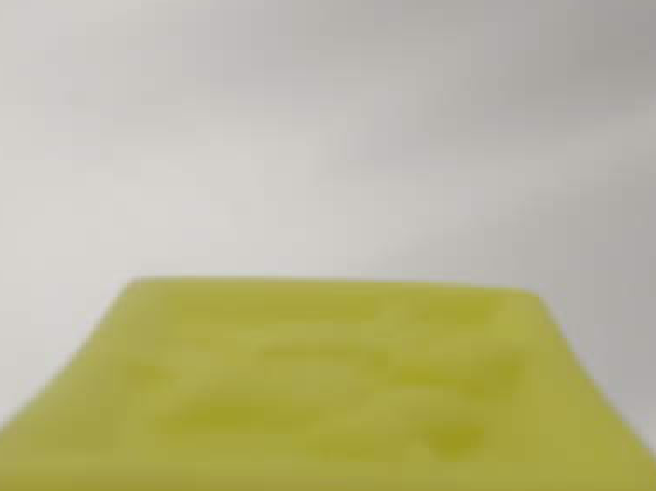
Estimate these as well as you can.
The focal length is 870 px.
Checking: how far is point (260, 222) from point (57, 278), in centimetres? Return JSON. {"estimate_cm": 8.8}
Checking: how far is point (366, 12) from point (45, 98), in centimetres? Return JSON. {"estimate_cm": 12.9}
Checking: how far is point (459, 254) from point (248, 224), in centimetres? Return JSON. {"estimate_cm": 8.8}
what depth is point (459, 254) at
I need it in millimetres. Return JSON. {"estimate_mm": 359}
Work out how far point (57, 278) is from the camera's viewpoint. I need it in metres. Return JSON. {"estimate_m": 0.363}
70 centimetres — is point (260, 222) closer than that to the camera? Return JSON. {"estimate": true}
